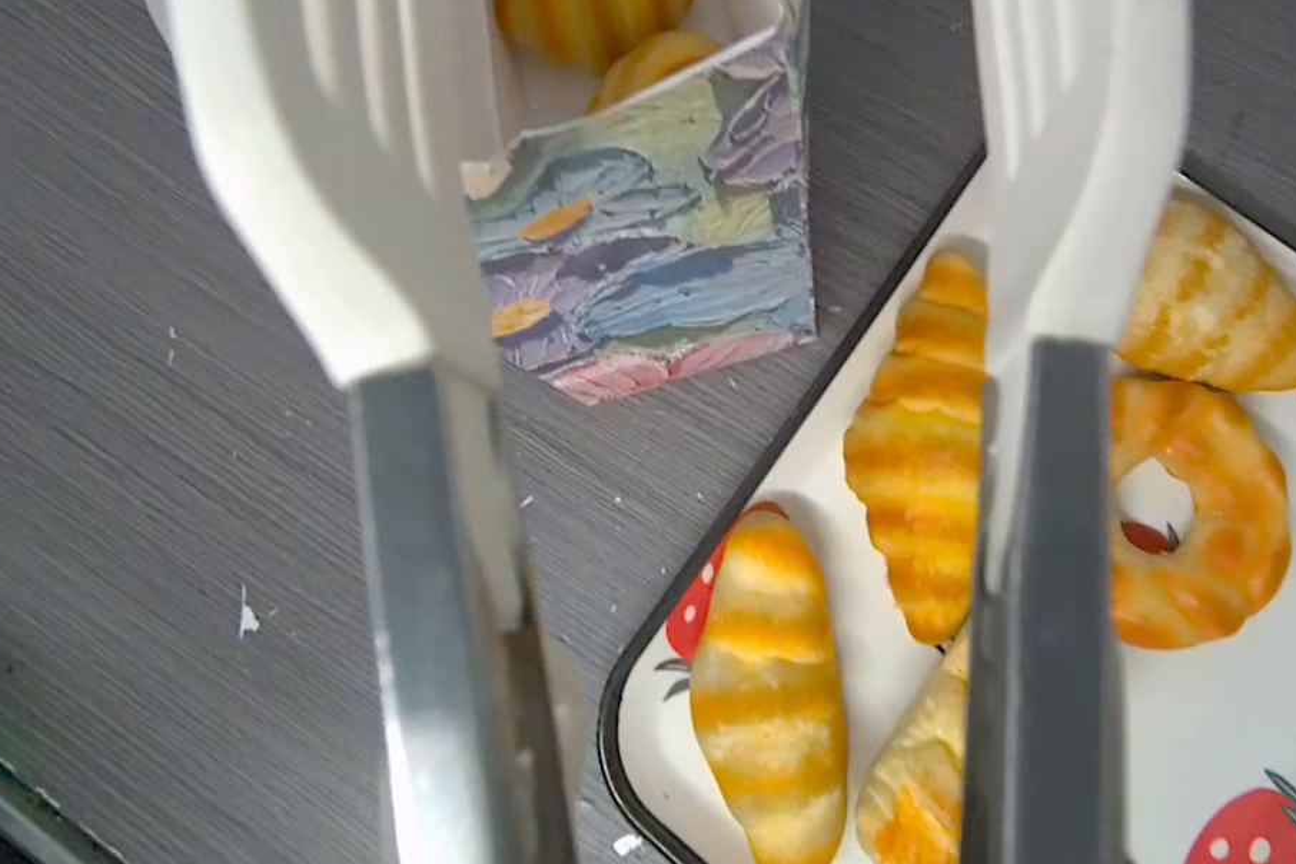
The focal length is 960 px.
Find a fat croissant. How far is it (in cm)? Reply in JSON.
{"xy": [766, 658], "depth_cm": 37.7}
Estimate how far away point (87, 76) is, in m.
0.494
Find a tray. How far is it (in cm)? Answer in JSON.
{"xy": [1262, 713], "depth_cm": 40.0}
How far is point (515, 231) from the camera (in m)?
0.230
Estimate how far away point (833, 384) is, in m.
0.430
